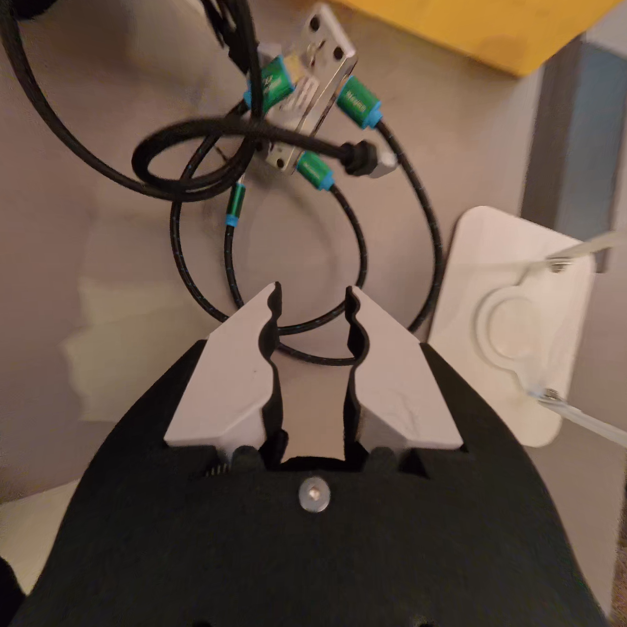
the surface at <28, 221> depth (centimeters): 22
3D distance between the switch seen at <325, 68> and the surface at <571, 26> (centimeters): 25
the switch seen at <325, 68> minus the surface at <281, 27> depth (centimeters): -9
